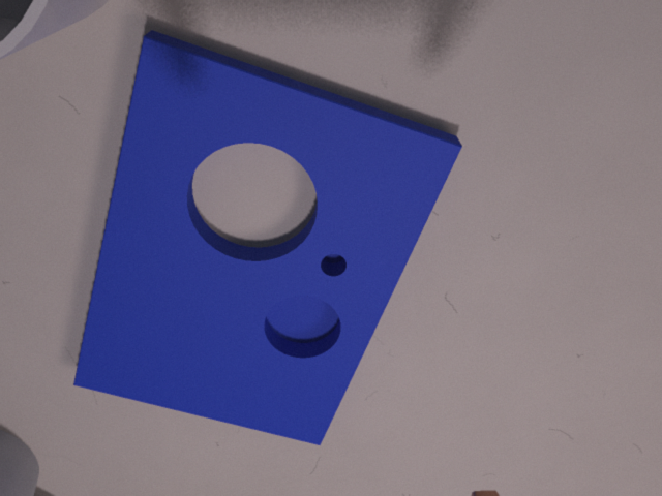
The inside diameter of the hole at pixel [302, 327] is 3.5cm.
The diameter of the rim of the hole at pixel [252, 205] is 5.4cm.
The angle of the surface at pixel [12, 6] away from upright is 90 deg.
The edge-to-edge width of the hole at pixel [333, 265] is 1.1cm.
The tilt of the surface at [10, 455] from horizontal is 81 deg.
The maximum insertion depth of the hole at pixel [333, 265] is 1.1cm.
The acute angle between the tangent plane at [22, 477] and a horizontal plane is 82 deg.
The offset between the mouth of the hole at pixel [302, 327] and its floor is 1.1cm.
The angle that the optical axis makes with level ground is 61 deg.
